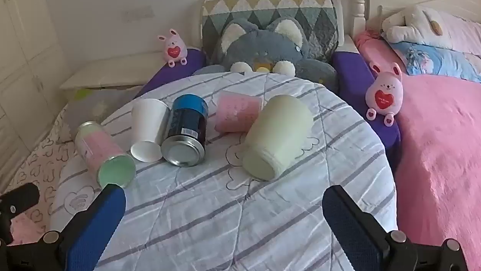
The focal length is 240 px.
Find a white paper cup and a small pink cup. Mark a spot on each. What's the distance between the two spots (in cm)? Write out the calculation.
White paper cup: pixel (149, 114), depth ≈ 36.3 cm
Small pink cup: pixel (238, 112), depth ≈ 35.5 cm
Offset across the image ≈ 14.0 cm
Depth offset = 36.3 - 35.5 = 0.8 cm
Distance = sqrt(offset across the image^2 + depth offset^2) = sqrt(14.0^2 + 0.8^2) = 14.0 cm
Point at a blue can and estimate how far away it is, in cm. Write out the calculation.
Location: (183, 148)
Opposite edges: (167, 128), (205, 132)
Size in the image = sqrt((205 - 167)^2 + (132 - 128)^2) = 38 px
Real size ≈ 5.4 cm
Depth = focal length * real size / size in the image = 240 * 5.4 / 38 = 34.1 cm
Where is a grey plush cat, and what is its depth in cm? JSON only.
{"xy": [279, 48], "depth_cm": 91.6}
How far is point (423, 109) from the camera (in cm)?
54.6
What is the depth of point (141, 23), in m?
1.390
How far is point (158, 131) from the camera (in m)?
0.351
